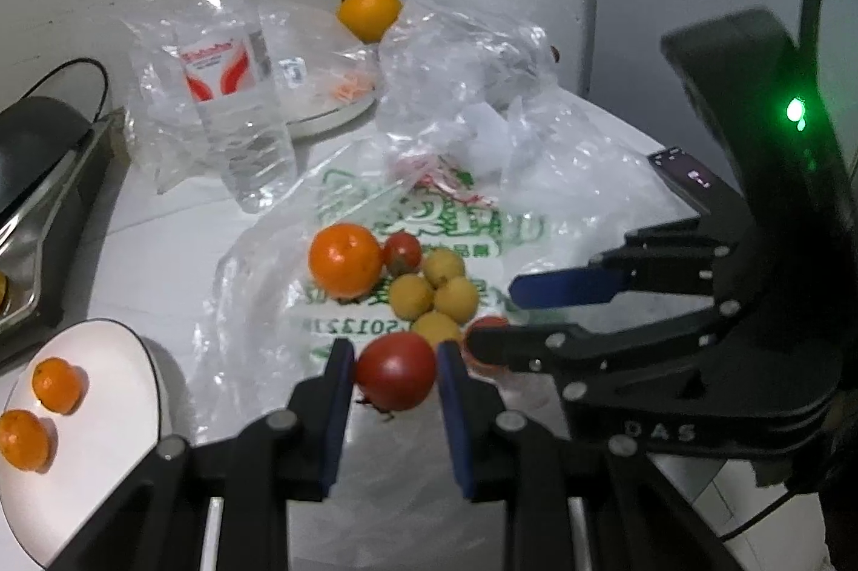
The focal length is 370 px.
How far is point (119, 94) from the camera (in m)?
0.446
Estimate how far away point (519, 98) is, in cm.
26.2
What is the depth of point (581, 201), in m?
0.253
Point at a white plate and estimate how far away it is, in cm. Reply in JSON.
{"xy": [114, 426], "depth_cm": 16.4}
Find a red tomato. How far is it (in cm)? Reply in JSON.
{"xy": [396, 366], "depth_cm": 11.4}
